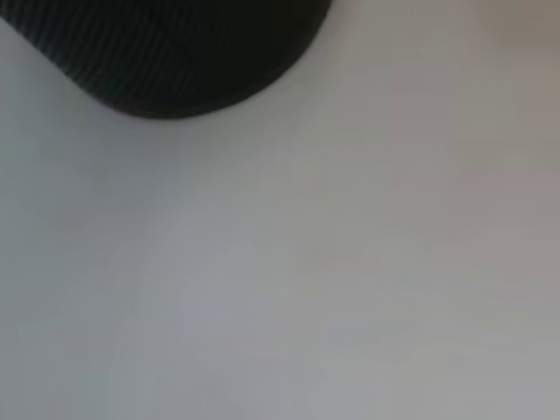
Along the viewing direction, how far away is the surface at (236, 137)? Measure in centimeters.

28.5 centimeters

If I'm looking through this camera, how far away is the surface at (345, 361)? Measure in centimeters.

26.6 centimeters

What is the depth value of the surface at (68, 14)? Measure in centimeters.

22.4 centimeters

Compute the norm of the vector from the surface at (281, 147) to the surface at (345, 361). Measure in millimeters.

53 millimeters

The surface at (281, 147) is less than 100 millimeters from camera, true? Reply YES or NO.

NO

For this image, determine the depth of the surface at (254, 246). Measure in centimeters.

27.8 centimeters

